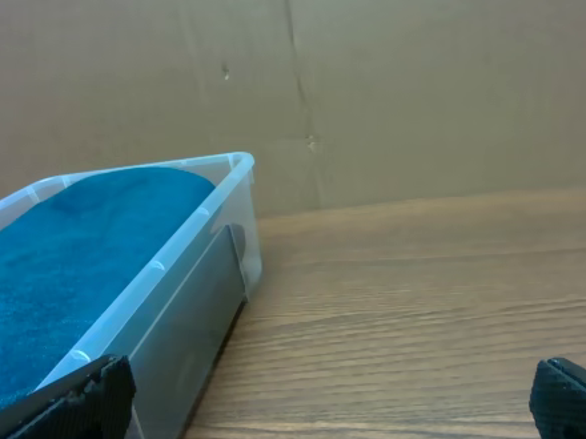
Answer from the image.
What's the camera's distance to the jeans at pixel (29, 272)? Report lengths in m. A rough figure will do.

0.33 metres

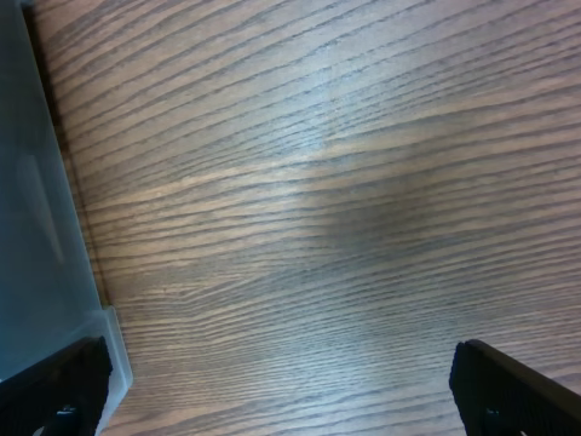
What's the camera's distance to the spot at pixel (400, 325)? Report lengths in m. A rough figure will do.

0.25 metres

